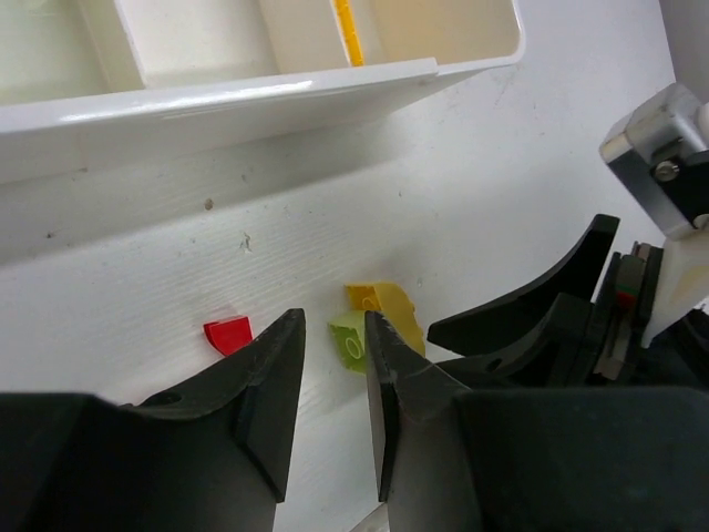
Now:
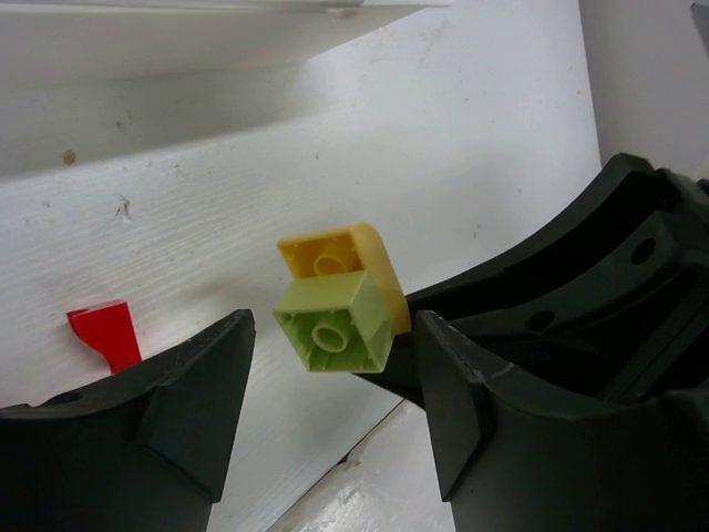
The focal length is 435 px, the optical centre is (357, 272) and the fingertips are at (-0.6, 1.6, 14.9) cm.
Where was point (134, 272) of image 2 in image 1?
[252, 293]
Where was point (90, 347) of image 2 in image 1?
[218, 352]
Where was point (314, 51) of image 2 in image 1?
[396, 107]
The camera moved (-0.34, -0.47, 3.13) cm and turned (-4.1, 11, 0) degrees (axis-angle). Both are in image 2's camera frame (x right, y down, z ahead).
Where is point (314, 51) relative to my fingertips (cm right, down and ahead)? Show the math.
Match in image 1: (396, 107)
Lens distortion: small, but there's too little parallax to triangulate reliably
Estimated depth ~ 21.7 cm
Right of the camera = (x - centre x) * depth / focal length = (314 - 357) * 21.7 / 435 = -2.1 cm
Down from the camera = (y - centre y) * depth / focal length = (51 - 272) * 21.7 / 435 = -11.0 cm
From the fingertips = (right, down, depth) - fingertips = (-2.1, -11.0, 21.7) - (-0.6, 1.6, 14.9) = (-1.5, -12.6, 6.8) cm
Would the fingertips close on that exact spot? no
